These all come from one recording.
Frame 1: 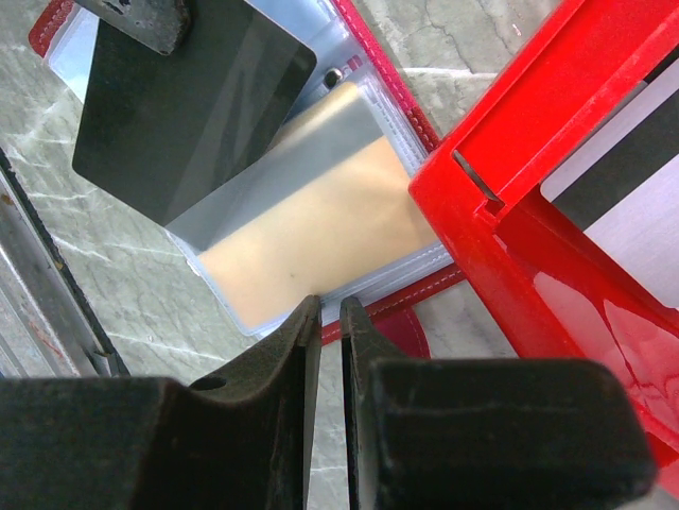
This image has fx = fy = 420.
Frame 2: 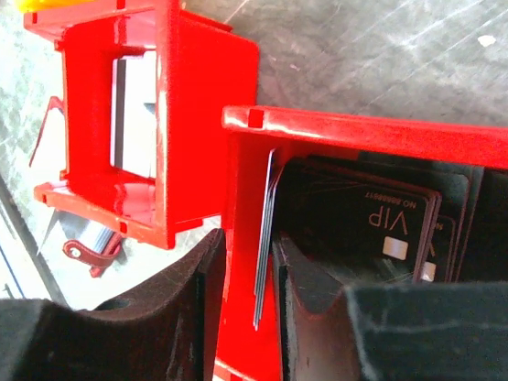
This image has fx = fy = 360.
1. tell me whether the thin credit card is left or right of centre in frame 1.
left
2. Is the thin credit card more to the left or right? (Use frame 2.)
right
